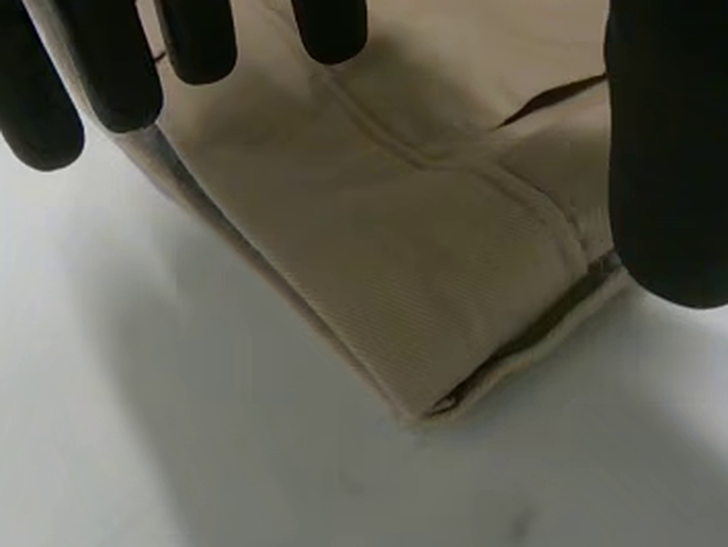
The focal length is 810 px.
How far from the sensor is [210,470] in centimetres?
28.5

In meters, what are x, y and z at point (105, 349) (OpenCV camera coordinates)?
(-0.106, 0.031, 0.324)

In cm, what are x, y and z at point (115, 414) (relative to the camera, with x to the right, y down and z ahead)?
(-9.6, 5.4, 30.6)

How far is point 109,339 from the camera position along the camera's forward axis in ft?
1.07

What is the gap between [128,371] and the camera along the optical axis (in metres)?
0.32

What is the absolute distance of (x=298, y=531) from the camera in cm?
26.6

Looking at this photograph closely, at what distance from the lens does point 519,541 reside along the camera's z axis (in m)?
0.25

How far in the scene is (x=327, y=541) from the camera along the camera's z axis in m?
0.26

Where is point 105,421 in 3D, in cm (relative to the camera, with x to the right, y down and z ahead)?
(-10.0, 5.7, 30.5)

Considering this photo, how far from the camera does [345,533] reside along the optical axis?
26.1 cm

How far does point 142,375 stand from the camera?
1.030 ft

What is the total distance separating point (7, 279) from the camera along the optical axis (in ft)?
1.18
